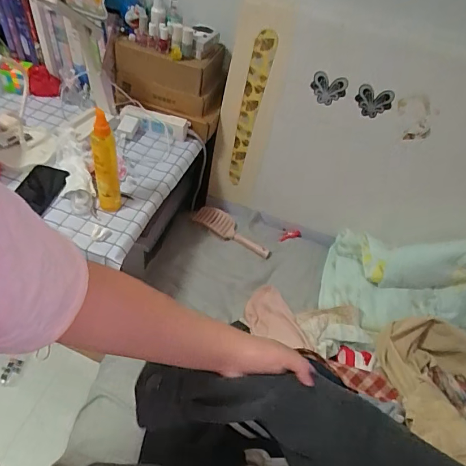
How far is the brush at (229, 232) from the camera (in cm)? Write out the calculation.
Edges: (198, 210), (270, 255)
Physical size across the view ≈ 23.2 cm
Size in the image = √((270 - 198)² + (255 - 210)²) = 85 px
Focal length ≈ 410 px
Depth = focal length · physical size / size in the image = 410 · 23.2 / 85 = 111.9 cm
